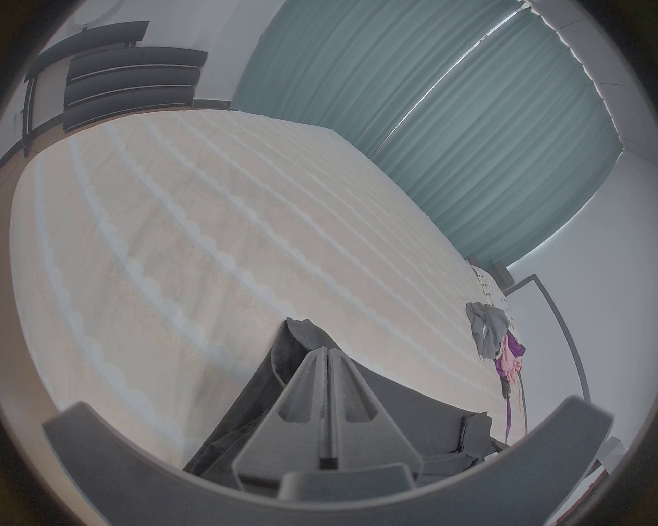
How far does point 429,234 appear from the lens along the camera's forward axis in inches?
32.25

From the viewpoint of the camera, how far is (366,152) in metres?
1.336

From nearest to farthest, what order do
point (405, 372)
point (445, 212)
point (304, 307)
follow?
point (304, 307), point (405, 372), point (445, 212)

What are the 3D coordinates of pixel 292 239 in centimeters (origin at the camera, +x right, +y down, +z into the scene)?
(-5.3, -3.4, 25.6)

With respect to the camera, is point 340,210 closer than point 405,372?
No

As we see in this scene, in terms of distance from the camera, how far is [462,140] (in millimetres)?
998

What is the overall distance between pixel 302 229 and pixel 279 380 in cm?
21.3

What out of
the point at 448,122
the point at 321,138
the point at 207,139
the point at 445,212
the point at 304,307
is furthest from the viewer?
the point at 445,212

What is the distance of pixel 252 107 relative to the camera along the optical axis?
1399 millimetres

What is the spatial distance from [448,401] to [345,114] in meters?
1.793

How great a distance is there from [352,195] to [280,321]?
1.337 ft

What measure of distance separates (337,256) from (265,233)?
12.2 centimetres

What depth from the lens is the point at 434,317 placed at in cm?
37.7

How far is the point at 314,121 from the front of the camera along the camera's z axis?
132.2 cm

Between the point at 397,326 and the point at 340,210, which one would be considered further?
the point at 340,210

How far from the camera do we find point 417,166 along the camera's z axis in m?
1.257

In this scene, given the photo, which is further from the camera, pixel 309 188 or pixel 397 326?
pixel 309 188

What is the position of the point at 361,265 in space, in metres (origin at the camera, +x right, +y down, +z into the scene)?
(0.058, 0.004, 0.318)

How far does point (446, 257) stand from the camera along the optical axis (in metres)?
0.796

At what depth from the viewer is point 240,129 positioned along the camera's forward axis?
0.364 m

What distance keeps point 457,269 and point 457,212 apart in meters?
0.838

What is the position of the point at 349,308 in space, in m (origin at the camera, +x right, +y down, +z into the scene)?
(0.029, 0.063, 0.246)
